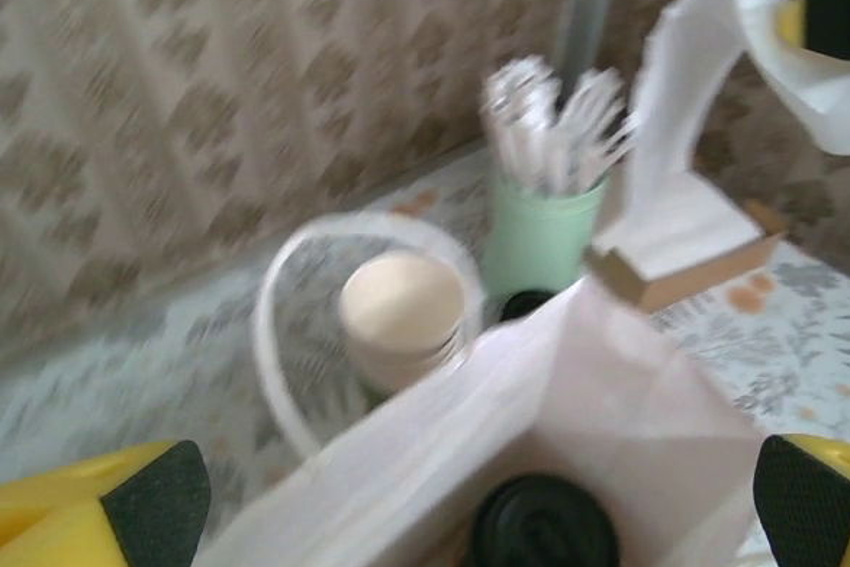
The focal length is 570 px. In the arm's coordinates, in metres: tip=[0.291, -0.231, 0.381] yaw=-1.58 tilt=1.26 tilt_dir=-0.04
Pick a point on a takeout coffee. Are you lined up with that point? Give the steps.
Takeout coffee: at (540, 540)
Going straight down, the gripper lands: below the picture
Gap right in the picture ≈ 0.058 m
Gap up in the picture ≈ 0.075 m
Picture right, in the arm's axes = (cos(yaw), sin(yaw)) = (cos(-1.58), sin(-1.58)) = (-0.009, -1.000)
Picture up, in the arm's axes = (-sin(yaw), cos(yaw)) = (1.000, -0.009)
Move = gap right × picture right + gap up × picture up = 0.058 × (-0.009, -1.000) + 0.075 × (1.000, -0.009) = (0.074, -0.059) m
New position = tip + move = (0.291, -0.231) + (0.074, -0.059) = (0.365, -0.290) m
Distance to move = √(0.074² + (-0.059)²) = 0.095 m
Lined up (within 0.02 m)? 0.095 ≥ 0.02, so no
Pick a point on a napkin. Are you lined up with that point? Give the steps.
Napkin: at (754, 39)
Going straight down, the gripper lands: below the picture
Gap right in the picture ≈ 0.211 m
Gap up in the picture ≈ 0.352 m
Picture right, in the arm's axes = (cos(yaw), sin(yaw)) = (cos(-1.58), sin(-1.58)) = (-0.009, -1.000)
Picture up, in the arm's axes = (-sin(yaw), cos(yaw)) = (1.000, -0.009)
Move = gap right × picture right + gap up × picture up = 0.211 × (-0.009, -1.000) + 0.352 × (1.000, -0.009) = (0.350, -0.214) m
New position = tip + move = (0.291, -0.231) + (0.350, -0.214) = (0.641, -0.445) m
Distance to move = √(0.350² + (-0.214)²) = 0.410 m
Lined up (within 0.02 m)? 0.410 ≥ 0.02, so no
